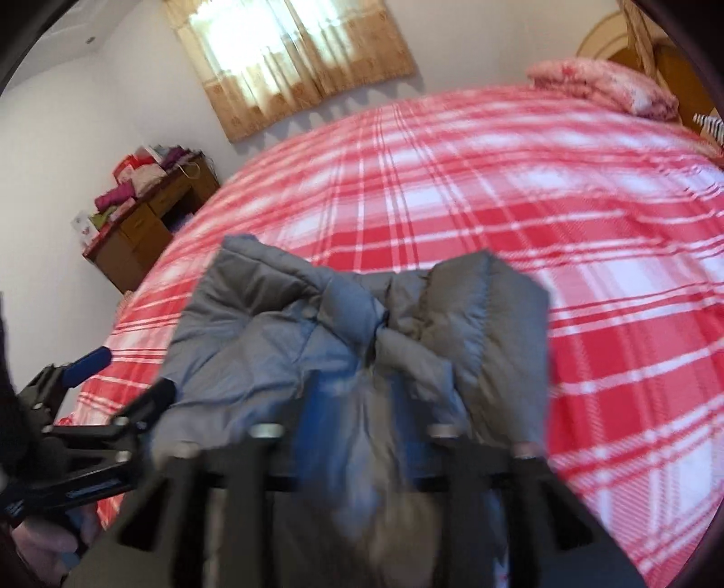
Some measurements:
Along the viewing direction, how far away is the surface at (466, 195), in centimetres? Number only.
27.8

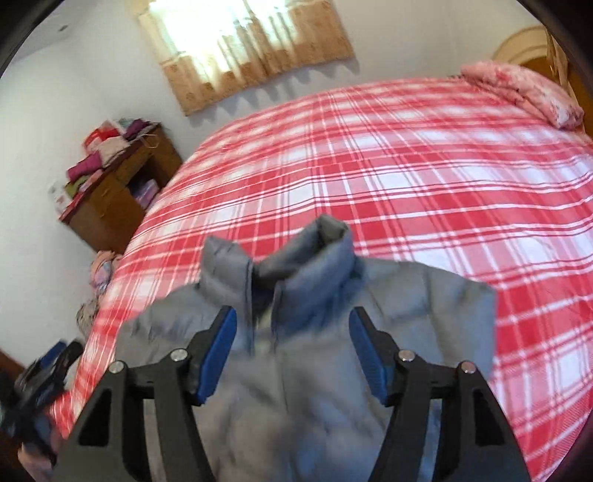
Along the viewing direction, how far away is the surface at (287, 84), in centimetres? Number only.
154.1

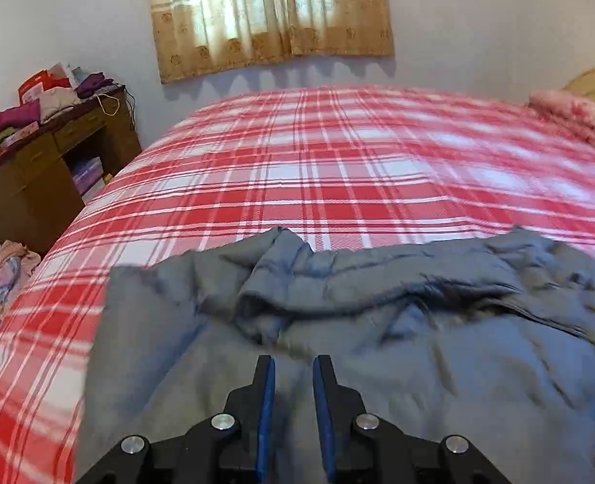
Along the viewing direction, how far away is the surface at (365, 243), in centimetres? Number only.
27.6

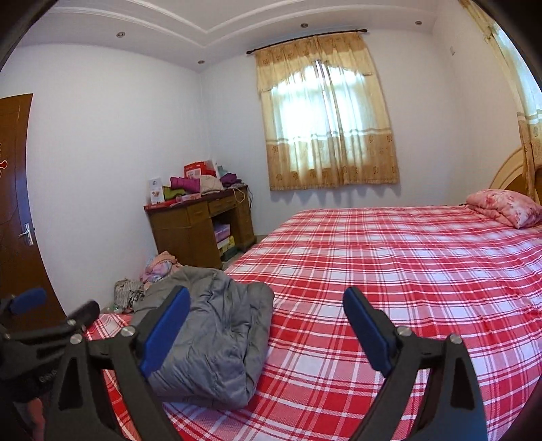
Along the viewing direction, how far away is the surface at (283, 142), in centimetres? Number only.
220.3

